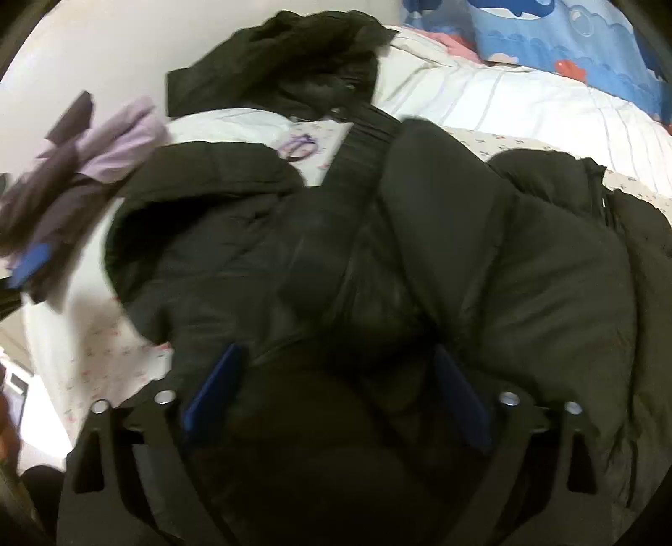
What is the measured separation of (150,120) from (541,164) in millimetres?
461

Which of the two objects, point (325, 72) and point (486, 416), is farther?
point (325, 72)

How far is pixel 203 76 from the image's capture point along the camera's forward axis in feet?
1.253

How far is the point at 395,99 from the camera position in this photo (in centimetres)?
41.0

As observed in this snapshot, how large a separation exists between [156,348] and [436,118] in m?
0.493

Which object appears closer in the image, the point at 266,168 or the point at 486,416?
the point at 486,416

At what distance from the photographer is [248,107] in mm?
423

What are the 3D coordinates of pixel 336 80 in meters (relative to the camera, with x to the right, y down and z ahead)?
(0.005, -0.371, 0.397)

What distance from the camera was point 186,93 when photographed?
1.340ft

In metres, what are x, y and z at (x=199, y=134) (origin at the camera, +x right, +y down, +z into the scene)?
(-0.220, -0.227, 0.337)

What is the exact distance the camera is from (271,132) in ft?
1.296

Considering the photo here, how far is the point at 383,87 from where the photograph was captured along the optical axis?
420mm

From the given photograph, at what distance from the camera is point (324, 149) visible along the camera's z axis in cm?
37.0

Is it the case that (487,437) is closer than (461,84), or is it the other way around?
(487,437)

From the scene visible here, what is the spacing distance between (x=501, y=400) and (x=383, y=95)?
53.4 centimetres

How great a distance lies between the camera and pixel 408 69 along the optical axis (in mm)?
425

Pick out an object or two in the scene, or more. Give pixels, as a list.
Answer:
- black padded jacket (483,252)

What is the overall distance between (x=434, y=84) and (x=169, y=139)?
497 millimetres
